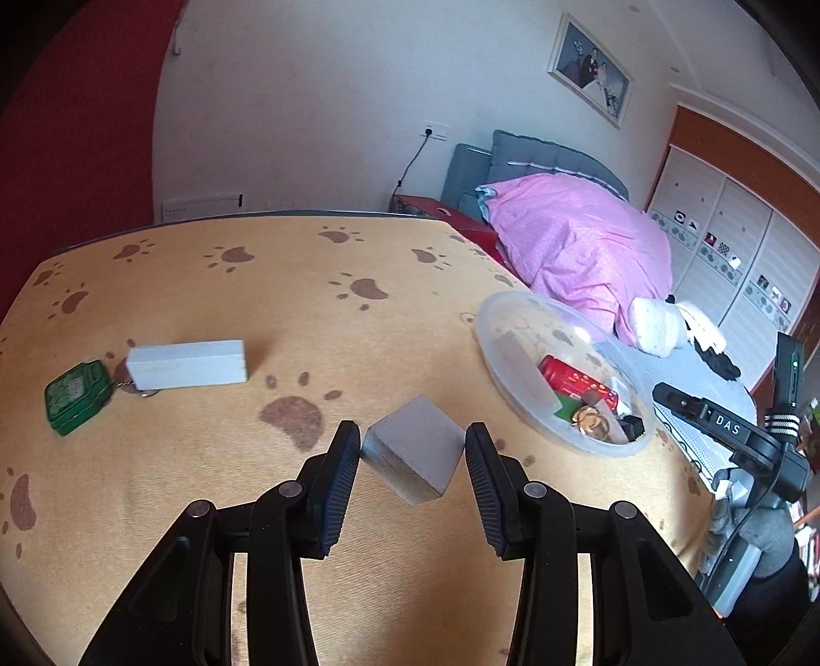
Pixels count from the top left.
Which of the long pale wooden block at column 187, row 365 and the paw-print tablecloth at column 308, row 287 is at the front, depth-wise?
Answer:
the long pale wooden block
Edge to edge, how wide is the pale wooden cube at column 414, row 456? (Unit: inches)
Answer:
about 1.4 inches
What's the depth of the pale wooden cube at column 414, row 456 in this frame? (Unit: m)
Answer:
about 0.106 meters
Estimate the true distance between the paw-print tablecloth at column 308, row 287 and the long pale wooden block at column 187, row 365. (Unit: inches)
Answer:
about 6.4 inches
